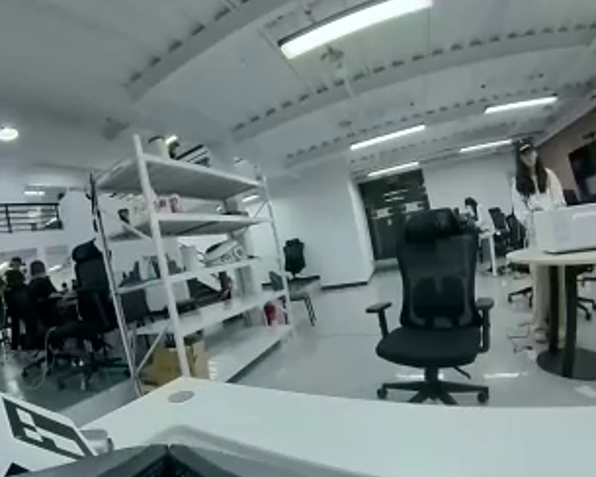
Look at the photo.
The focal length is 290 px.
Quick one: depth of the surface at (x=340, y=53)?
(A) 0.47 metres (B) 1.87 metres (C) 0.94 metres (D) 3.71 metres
B
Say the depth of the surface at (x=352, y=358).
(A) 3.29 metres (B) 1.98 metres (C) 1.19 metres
B
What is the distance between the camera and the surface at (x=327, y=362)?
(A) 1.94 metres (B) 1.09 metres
A
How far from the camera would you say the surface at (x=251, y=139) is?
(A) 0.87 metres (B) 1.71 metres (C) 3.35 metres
C
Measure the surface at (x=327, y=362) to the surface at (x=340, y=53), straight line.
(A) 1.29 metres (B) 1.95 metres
B
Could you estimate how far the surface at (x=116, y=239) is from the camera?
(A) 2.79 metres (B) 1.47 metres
B
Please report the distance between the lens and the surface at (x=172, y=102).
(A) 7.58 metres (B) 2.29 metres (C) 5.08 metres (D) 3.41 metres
B
